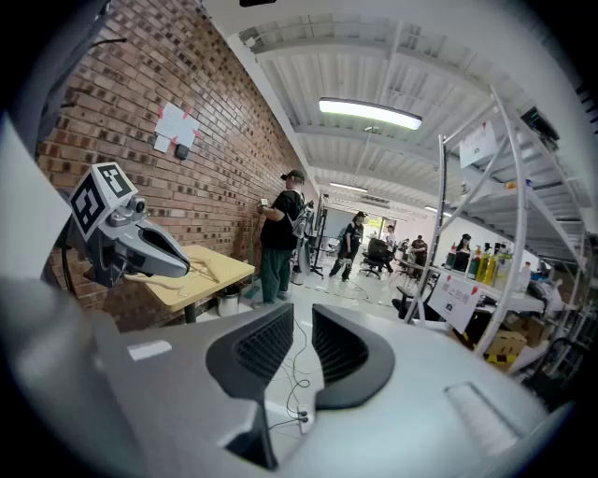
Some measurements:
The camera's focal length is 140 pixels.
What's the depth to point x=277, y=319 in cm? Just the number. 9
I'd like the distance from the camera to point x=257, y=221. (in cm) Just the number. 193
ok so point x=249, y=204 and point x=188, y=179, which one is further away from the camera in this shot point x=249, y=204
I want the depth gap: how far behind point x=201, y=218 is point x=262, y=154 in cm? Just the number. 55
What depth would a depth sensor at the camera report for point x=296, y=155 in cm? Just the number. 262
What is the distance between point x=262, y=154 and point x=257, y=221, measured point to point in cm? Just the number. 90
